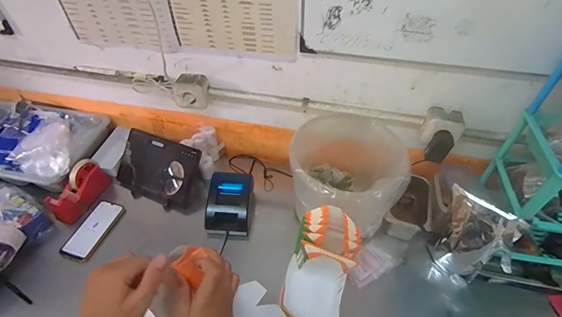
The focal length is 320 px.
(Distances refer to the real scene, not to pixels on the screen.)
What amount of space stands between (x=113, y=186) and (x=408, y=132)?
0.846 meters

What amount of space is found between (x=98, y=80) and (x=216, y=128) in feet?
1.214

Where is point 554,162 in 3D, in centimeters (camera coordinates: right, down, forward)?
(50.6, 0.7, 59.7)

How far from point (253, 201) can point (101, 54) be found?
1.883 ft

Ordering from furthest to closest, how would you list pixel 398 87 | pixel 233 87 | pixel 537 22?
pixel 233 87 > pixel 398 87 > pixel 537 22

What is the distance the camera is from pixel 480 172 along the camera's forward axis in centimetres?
83.7

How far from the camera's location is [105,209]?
2.973 ft

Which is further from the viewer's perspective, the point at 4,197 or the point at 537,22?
the point at 4,197

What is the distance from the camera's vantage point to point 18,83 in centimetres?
105.4

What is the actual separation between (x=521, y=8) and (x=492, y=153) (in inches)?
13.93

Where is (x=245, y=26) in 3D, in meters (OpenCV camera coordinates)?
(-0.078, -0.294, 0.721)

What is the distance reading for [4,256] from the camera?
746 millimetres

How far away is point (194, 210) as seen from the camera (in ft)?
3.128

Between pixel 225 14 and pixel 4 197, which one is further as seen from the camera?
pixel 4 197

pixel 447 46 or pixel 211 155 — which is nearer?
pixel 447 46

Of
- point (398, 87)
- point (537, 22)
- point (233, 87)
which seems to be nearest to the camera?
point (537, 22)

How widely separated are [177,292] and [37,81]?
0.949 metres

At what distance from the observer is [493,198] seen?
2.549 ft

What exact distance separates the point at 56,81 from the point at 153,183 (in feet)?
1.500

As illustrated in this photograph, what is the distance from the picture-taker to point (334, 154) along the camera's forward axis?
2.930ft

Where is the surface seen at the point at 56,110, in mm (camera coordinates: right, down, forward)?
(-753, -160, 1079)

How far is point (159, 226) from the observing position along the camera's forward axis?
927 millimetres

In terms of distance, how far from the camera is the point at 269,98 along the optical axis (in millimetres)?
854
